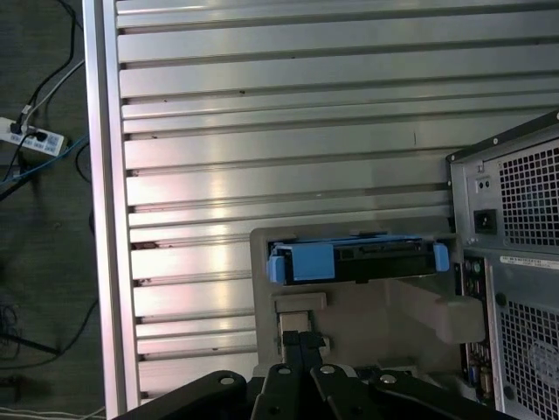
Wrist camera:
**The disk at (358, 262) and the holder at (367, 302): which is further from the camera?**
the holder

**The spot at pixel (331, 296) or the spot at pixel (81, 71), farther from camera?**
the spot at pixel (81, 71)

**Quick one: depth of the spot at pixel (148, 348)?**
0.372 m

